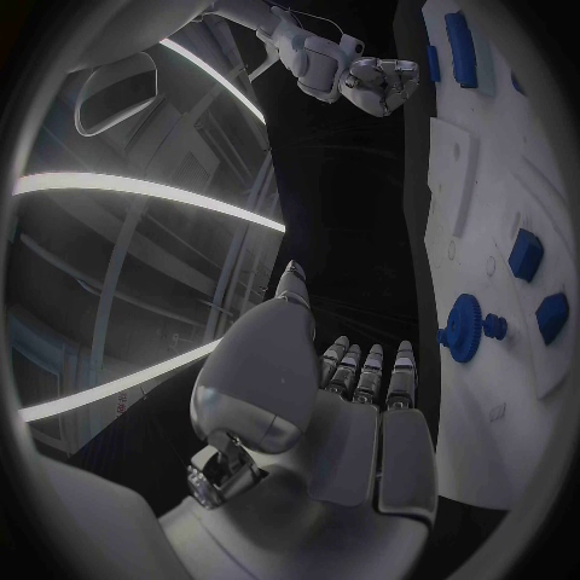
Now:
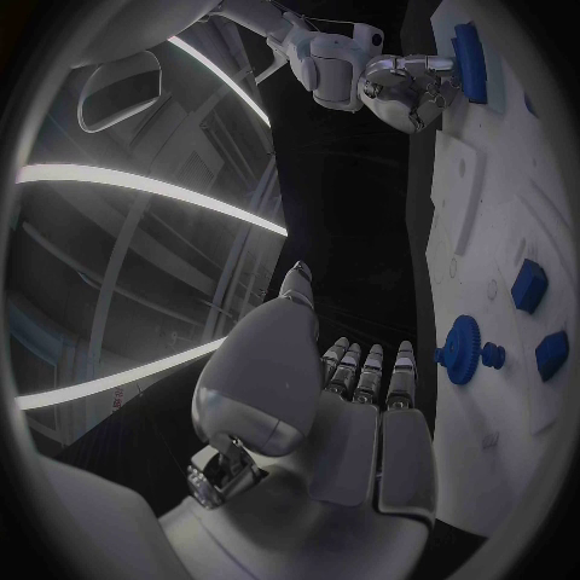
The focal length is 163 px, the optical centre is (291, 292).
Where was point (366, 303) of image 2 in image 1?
[366, 295]
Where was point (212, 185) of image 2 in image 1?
[208, 185]
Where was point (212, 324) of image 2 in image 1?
[213, 324]
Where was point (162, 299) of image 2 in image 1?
[162, 301]
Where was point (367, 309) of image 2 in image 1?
[368, 301]
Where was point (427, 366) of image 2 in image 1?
[430, 347]
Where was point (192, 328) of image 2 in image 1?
[193, 328]
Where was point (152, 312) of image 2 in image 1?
[153, 315]
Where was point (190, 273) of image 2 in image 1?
[189, 274]
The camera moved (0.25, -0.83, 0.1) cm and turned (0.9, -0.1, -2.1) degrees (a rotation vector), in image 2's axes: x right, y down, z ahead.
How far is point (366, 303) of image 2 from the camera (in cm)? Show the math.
Same point in image 1: (366, 295)
Lens distortion: small
Corrected for the turn = (366, 295) rotated by (-0.9, 0.1, 2.1) degrees = (366, 300)
Disparity in y = 300 - 303 = -3 px, too small to triangulate
Estimated depth ≈ 110.5 cm
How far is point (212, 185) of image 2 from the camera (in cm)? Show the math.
Same point in image 1: (208, 185)
Lens distortion: too large to triangulate
Estimated depth ≈ 193.9 cm
